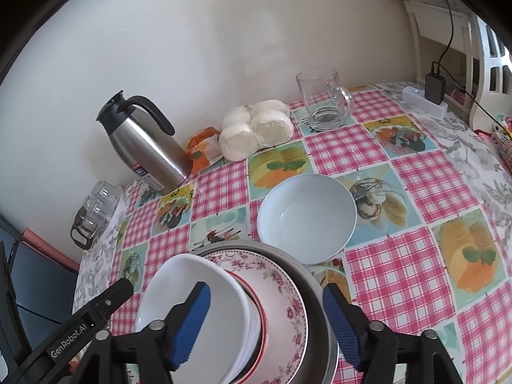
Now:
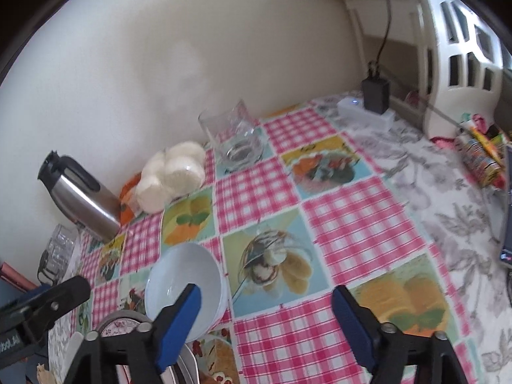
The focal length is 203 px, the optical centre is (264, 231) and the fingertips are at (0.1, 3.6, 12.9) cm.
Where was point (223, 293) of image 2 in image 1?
[356, 217]
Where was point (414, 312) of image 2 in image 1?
[477, 249]
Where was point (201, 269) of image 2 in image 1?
[324, 196]
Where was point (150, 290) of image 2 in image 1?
[263, 219]
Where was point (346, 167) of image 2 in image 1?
[418, 140]
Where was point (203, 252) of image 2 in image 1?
[327, 181]
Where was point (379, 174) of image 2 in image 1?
[442, 149]
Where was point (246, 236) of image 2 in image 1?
[347, 180]
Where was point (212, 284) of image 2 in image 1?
[341, 208]
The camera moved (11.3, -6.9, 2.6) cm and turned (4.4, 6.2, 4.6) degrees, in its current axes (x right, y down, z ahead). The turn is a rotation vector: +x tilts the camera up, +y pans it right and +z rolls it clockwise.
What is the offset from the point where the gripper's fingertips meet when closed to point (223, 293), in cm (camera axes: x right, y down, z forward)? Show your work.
Same point in image 1: (356, 217)
Lens distortion: too large to triangulate
Depth by eye ≈ 18.4 cm
Right of the camera ≈ -3.9 cm
Down from the camera ≈ 5.9 cm
Offset = (right, down, depth) - fingertips = (-3.9, 5.9, 18.4) - (0.1, 3.6, 12.9) = (-4.0, 2.3, 5.5) cm
If I closed now, would that point be between the fingertips? no
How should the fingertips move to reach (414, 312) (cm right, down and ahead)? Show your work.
Same point in image 1: (477, 249)
Lens distortion: too large to triangulate
Depth by eye ≈ 15.4 cm
Right of the camera ≈ 15.5 cm
Down from the camera ≈ 8.4 cm
Offset = (right, down, depth) - fingertips = (15.5, 8.4, 15.4) - (0.1, 3.6, 12.9) = (15.4, 4.8, 2.5) cm
If I closed now, would that point be between the fingertips? no
